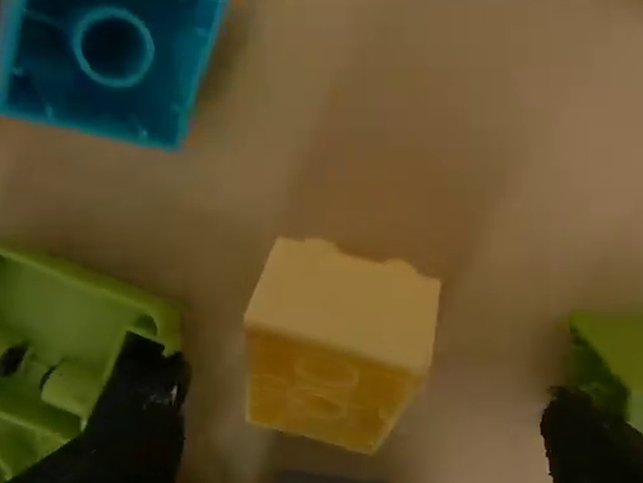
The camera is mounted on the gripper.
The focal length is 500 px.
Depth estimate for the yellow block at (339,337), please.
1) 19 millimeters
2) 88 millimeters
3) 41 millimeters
2
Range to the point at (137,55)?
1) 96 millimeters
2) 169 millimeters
1
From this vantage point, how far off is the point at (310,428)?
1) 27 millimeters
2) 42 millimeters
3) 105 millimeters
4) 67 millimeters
3
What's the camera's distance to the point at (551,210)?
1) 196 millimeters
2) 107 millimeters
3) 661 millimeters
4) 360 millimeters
2
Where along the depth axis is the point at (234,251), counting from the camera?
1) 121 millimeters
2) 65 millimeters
1
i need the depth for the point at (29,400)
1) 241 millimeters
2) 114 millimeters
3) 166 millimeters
2
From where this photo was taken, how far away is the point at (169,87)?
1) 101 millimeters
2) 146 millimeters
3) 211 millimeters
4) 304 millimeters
1
